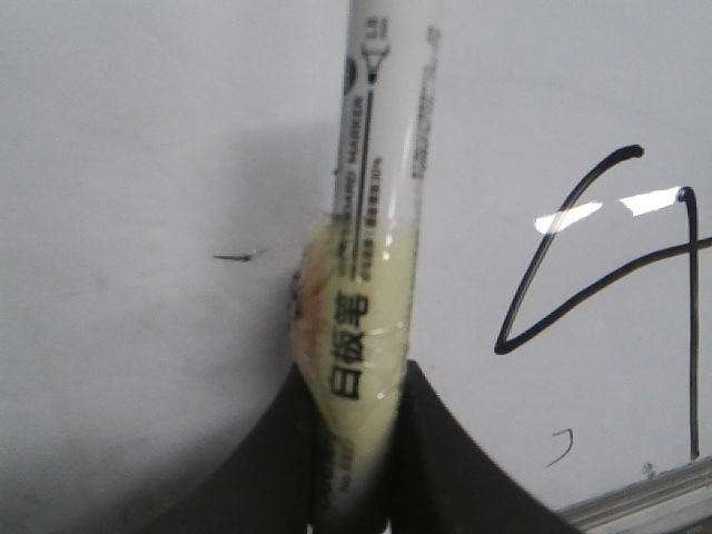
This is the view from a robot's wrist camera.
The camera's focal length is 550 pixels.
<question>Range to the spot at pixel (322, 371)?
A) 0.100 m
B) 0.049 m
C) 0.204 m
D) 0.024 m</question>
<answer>A</answer>
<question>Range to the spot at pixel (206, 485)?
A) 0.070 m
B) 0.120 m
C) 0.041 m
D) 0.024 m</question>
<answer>A</answer>
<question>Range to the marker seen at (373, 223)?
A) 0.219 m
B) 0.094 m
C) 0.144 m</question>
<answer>B</answer>
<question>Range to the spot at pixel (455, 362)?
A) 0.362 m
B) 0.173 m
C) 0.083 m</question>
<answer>B</answer>
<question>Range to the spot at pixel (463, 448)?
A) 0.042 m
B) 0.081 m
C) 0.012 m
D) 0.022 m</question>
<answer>B</answer>
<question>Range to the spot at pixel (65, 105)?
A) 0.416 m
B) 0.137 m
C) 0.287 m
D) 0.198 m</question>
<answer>B</answer>
